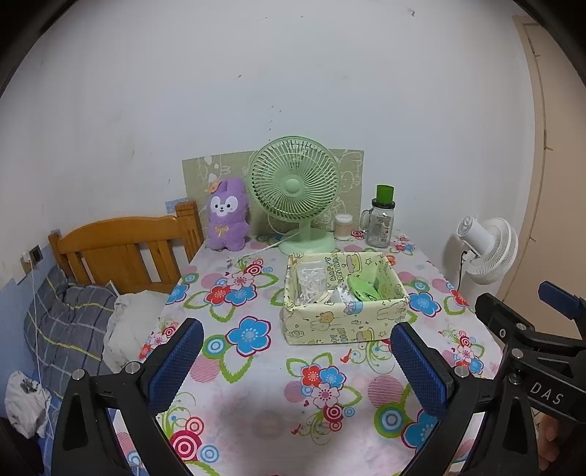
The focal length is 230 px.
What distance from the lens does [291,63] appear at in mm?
499

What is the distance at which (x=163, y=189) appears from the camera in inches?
26.23

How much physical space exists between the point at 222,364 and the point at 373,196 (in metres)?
0.69

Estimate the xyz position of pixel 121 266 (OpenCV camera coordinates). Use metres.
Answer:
(-0.749, 0.043, 0.759)

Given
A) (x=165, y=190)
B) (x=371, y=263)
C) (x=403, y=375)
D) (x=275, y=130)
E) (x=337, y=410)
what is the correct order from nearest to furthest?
1. (x=337, y=410)
2. (x=403, y=375)
3. (x=371, y=263)
4. (x=275, y=130)
5. (x=165, y=190)

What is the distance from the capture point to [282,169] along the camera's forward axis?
0.48 m

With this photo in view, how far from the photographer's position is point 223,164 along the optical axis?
65.1 cm

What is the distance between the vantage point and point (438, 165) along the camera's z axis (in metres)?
0.68

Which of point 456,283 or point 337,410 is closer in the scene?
point 337,410

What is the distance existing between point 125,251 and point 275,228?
63.0 centimetres

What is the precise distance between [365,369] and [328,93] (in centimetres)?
72.4

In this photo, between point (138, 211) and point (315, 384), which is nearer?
point (315, 384)

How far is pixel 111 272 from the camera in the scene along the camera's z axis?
2.515ft

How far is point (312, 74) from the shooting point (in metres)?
0.52

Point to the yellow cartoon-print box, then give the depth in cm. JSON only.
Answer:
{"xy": [329, 322], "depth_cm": 32.4}

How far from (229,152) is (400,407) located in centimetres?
76.2

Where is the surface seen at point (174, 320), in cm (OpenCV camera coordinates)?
(-25.6, 13.7, 41.5)

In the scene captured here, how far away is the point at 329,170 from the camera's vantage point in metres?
0.48
